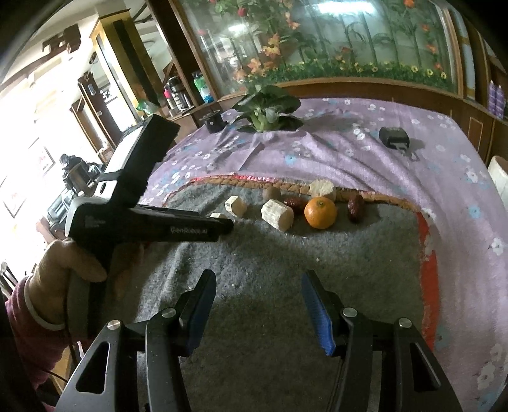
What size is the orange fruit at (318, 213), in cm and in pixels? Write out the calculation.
Actual span ≈ 3.2 cm
Endpoints: (305, 218), (336, 208)
Span in the image = √((336 - 305)² + (218 - 208)²) = 33 px
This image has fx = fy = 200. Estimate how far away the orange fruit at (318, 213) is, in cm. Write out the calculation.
Distance from the camera = focal length · actual span / span in the image = 200 · 3.2 / 33 = 19.4 cm
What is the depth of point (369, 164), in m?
0.245
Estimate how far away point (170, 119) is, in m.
1.510
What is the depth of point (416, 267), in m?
0.128
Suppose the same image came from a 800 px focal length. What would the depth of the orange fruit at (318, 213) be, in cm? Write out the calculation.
Distance from the camera = focal length · actual span / span in the image = 800 · 3.2 / 33 = 77.6 cm
